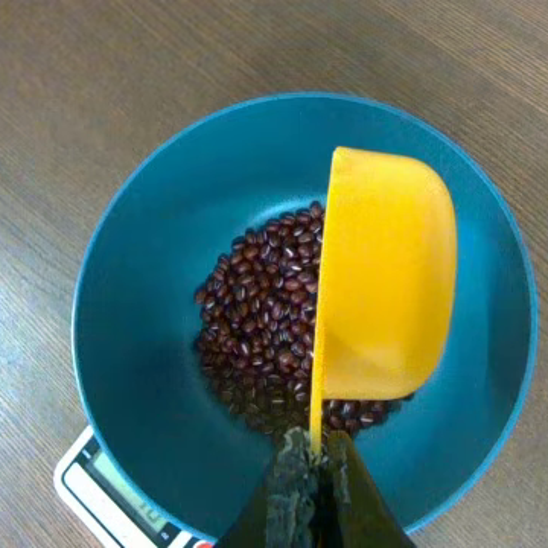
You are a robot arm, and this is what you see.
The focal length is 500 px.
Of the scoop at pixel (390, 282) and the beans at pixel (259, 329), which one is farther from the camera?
The beans.
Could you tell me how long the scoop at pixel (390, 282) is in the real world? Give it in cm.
Around 5.5 cm.
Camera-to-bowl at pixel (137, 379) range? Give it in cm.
Around 20.2 cm.
